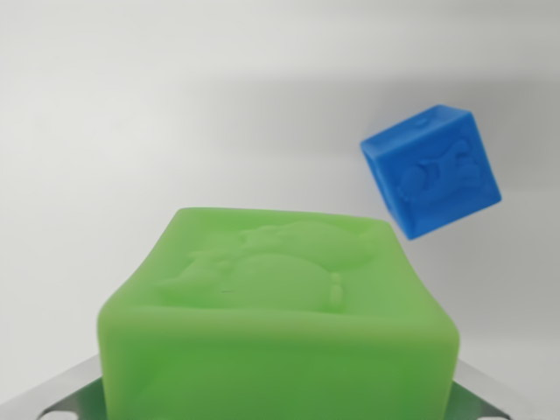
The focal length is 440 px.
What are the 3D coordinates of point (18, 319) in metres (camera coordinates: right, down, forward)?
(-0.195, 0.079, 0.324)

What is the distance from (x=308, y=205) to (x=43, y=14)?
200 millimetres

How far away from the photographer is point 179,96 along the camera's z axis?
28.0 centimetres

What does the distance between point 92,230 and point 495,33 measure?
0.943 feet

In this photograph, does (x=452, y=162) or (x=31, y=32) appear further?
(x=31, y=32)

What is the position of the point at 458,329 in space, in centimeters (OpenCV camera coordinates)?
(12.5, 8.6, 32.4)

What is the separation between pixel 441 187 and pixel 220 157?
0.453ft

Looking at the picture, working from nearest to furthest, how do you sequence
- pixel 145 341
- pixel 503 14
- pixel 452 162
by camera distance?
pixel 145 341, pixel 452 162, pixel 503 14

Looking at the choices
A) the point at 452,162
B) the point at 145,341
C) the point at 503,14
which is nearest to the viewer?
the point at 145,341

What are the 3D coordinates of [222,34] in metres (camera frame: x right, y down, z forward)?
(-0.039, -0.107, 0.270)

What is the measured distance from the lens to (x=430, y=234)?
0.998ft

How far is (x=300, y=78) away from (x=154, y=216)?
0.13 meters

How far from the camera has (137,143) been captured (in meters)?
0.29

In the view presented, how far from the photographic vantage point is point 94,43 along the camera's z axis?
0.892ft

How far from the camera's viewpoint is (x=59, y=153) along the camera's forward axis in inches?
11.43

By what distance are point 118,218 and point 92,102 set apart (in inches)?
3.02

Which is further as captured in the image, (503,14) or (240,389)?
(503,14)

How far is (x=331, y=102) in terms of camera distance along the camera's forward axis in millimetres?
281

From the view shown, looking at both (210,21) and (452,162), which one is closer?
(452,162)

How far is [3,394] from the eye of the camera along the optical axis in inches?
13.47

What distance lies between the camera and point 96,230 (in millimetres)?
305

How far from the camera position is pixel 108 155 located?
0.953ft

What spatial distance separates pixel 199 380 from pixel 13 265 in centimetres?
29.5
